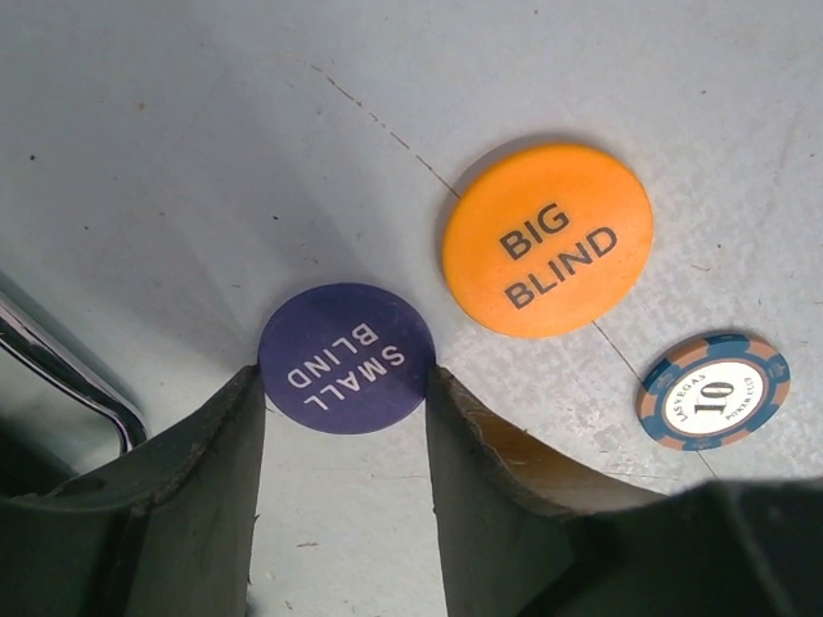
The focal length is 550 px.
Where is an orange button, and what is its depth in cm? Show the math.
Pixel: (551, 228)
Edges: (450, 289), (644, 192)
Size in pixels = sqrt((644 - 450)^2 + (289 - 192)^2) = 217 px
Actual size ≈ 4.8 cm
Depth = focal length * actual size / size in pixels = 550 * 4.8 / 217 = 12.2 cm
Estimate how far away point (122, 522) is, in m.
0.05
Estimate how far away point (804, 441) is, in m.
0.17
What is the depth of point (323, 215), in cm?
12.9
